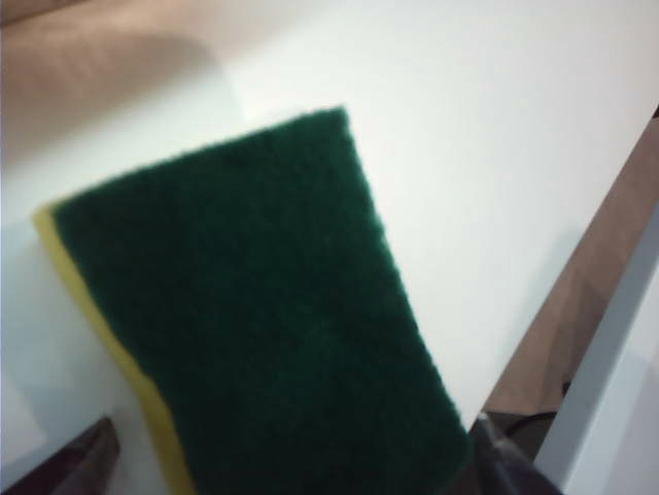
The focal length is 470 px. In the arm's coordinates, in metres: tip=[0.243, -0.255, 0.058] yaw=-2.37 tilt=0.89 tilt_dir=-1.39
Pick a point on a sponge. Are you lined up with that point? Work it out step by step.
Sponge: pixel (257, 308)
Where the gripper would land if it went straight down: (237, 416)
Gap right in the image ≈ 0.003 m
Gap up in the image ≈ 0.028 m
Image right, in the arm's axes = (cos(yaw), sin(yaw)) = (cos(-2.37), sin(-2.37)) = (-0.717, -0.697)
Image up, in the arm's axes = (-sin(yaw), cos(yaw)) = (0.697, -0.717)
Move = gap right * image right + gap up * image up = 0.003 * (-0.717, -0.697) + 0.028 * (0.697, -0.717) = (0.017, -0.022) m
Target = tip + move = (0.243, -0.255) + (0.017, -0.022) = (0.260, -0.277) m
Distance to move = sqrt(0.017^2 + (-0.022)^2) = 0.028 m
Lined up (within 0.02 m)? 0.028 >= 0.02, so no
